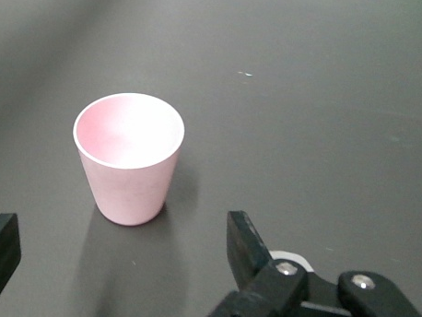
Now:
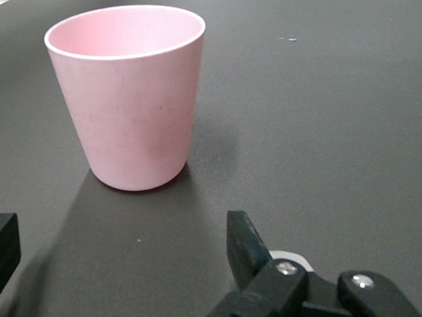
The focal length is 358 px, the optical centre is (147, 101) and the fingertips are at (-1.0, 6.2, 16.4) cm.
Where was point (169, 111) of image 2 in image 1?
[157, 187]
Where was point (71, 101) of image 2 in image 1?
[90, 175]
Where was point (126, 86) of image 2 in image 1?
[132, 180]
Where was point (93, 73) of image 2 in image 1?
[111, 172]
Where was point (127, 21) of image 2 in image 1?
[126, 111]
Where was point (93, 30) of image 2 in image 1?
[104, 121]
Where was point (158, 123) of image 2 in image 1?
[149, 194]
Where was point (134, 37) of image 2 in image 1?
[132, 129]
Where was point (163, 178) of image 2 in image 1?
[148, 216]
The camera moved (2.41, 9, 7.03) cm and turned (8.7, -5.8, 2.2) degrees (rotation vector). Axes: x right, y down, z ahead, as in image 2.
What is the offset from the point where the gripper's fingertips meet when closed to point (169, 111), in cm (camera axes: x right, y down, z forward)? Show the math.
In image 1: (157, 187)
Lens distortion: small
With the camera's turn undone = (157, 187) rotated by (-8.7, 5.8, -2.2) degrees = (200, 247)
Disparity in y = 247 - 111 = 136 px
Pixels from centre = 247 - 101 = 146 px
Depth = (focal length * move down - pixels from centre * move ahead) / disparity = (358 * 9 - 146 * 7.03) / 136 = (3222 - 1026.38) / 136 = 2195.62 / 136 = 16.1 cm
Right of the camera = (x - centre x) * depth / focal length = (169 - 147) * 16.1 / 358 = 1.0 cm
Down from the camera = (y - centre y) * depth / focal length = (111 - 101) * 16.1 / 358 = 0.4 cm
From the fingertips = (right, down, depth) - fingertips = (1.0, 0.4, 16.1) - (-1.0, 6.2, 16.4) = (2.0, -5.8, -0.3) cm
Between the fingers? no
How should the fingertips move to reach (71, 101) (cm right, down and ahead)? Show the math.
In image 1: (90, 175)
Lens distortion: small
With the camera's turn undone = (90, 175) rotated by (-8.7, 5.8, -2.2) degrees = (129, 234)
Disparity in y = 234 - 101 = 133 px
Pixels from centre = 234 - 101 = 133 px
Depth = (focal length * move down - pixels from centre * move ahead) / disparity = (358 * 9 - 133 * 7.03) / 133 = (3222 - 934.99) / 133 = 2287.01 / 133 = 17.2 cm
Right of the camera = (x - centre x) * depth / focal length = (71 - 147) * 17.2 / 358 = -3.7 cm
Down from the camera = (y - centre y) * depth / focal length = (101 - 101) * 17.2 / 358 = 0.0 cm
From the fingertips = (right, down, depth) - fingertips = (-3.7, 0.0, 17.2) - (-1.0, 6.2, 16.4) = (-2.7, -6.2, 0.8) cm
Between the fingers? no
